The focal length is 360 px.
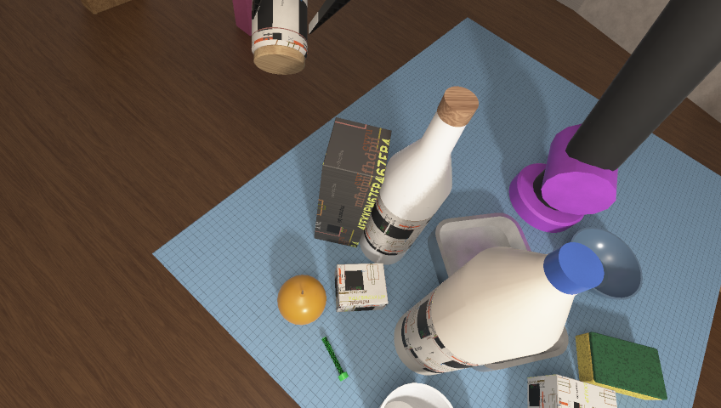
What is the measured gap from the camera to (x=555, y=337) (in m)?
0.269

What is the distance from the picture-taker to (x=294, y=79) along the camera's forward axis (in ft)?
6.480

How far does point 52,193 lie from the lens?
1.448 metres

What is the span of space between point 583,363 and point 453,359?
0.275 meters

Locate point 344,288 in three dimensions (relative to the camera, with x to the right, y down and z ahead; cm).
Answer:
(-2.1, 11.1, 46.9)

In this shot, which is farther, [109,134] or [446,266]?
[109,134]

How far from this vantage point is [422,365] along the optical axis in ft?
1.382

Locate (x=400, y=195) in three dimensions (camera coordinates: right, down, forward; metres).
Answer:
(0.042, -0.009, 0.374)

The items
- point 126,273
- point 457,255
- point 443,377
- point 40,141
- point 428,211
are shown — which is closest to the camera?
point 428,211

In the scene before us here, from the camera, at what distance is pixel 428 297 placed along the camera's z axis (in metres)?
0.379

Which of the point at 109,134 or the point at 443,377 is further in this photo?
the point at 109,134

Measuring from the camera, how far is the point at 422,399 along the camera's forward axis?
41.3 cm

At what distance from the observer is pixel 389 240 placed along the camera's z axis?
46.0cm

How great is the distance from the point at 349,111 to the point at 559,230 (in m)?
0.427

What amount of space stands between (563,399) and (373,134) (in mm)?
382

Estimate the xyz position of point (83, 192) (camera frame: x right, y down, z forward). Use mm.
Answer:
(-1143, -47, 1471)

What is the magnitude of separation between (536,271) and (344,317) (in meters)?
0.305

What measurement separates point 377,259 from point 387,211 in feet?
0.436

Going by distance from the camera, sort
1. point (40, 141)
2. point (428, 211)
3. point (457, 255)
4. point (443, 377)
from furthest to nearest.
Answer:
point (40, 141), point (457, 255), point (443, 377), point (428, 211)

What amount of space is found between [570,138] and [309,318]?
0.466m

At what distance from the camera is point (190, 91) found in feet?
5.960

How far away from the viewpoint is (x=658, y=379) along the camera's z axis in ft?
1.580

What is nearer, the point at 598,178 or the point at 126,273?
the point at 598,178
